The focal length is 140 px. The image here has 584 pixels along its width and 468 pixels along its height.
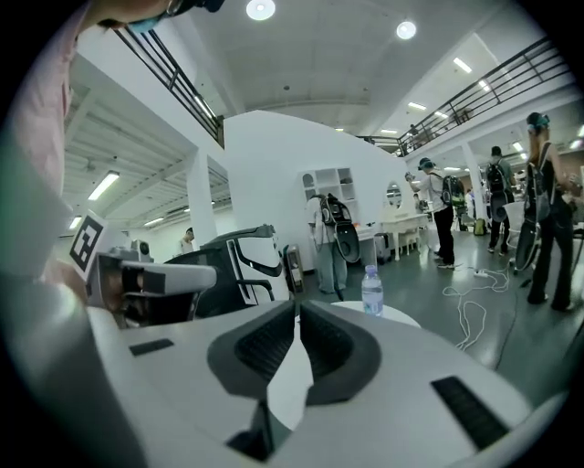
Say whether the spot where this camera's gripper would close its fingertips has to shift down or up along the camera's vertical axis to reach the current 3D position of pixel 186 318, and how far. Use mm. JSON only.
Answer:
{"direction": "down", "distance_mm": 60}

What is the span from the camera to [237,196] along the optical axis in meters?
2.41

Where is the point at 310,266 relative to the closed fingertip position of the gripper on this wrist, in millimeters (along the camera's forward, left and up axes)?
(2394, -245, -564)

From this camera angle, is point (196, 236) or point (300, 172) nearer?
point (196, 236)

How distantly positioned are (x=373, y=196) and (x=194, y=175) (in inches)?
119.16

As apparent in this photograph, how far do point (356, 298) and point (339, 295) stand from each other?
20.9cm

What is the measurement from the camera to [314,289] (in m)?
1.94

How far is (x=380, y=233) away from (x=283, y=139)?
2.59 meters

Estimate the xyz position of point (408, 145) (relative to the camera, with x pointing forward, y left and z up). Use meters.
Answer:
(3.816, -4.151, 3.284)

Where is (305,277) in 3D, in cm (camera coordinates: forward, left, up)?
(243.4, -13.4, -80.6)

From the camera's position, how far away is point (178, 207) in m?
3.83

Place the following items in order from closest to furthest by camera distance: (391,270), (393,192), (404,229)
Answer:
1. (391,270)
2. (404,229)
3. (393,192)

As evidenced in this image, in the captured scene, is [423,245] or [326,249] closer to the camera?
[326,249]

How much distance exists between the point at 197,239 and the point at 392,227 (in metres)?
3.10

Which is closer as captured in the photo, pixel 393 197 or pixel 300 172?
pixel 300 172

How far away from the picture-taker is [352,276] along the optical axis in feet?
6.96

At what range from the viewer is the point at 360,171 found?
2419mm

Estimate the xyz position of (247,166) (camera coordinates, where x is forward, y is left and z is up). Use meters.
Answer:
(2.381, 0.952, 1.260)

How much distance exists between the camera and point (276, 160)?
93.53 inches

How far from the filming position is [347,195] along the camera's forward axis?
2.36 meters

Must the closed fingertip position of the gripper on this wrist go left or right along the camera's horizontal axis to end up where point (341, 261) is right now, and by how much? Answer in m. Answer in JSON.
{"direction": "right", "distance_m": 0.580}

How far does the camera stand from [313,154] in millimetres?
2376

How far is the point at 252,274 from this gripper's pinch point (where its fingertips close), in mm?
1145

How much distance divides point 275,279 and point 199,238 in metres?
1.15

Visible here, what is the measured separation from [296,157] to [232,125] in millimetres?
1622

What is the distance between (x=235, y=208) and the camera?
7.944ft

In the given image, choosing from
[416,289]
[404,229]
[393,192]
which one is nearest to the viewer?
[416,289]
